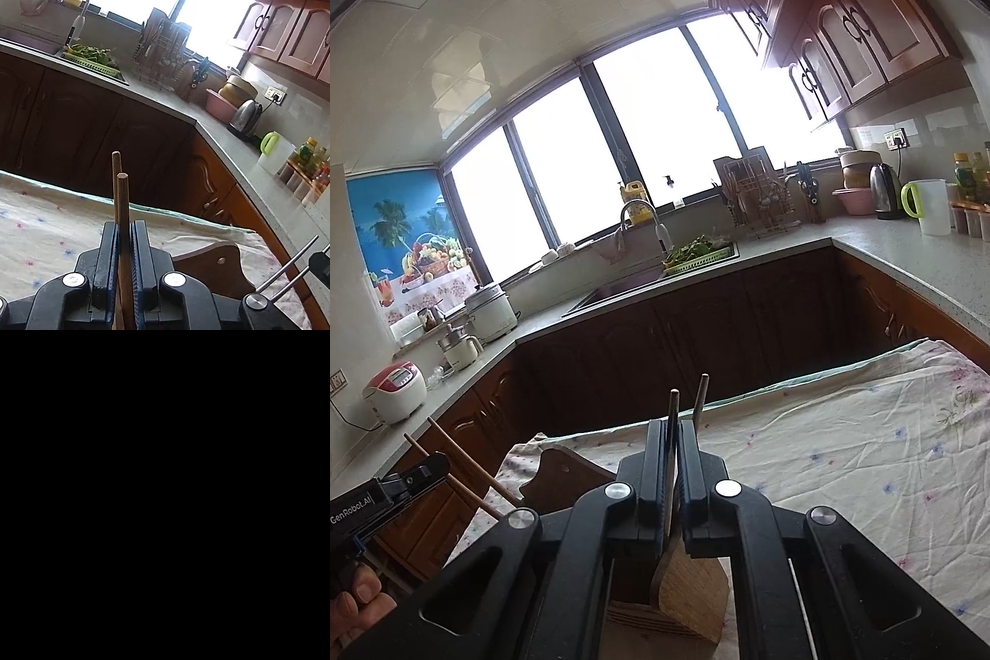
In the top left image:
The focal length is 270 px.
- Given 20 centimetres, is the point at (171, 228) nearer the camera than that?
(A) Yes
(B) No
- B
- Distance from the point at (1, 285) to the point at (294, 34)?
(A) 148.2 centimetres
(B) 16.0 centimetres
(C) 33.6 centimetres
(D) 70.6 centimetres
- A
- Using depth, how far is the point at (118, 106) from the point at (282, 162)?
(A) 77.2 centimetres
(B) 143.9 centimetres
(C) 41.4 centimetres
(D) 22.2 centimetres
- A
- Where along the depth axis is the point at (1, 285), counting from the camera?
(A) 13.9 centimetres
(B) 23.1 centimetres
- B
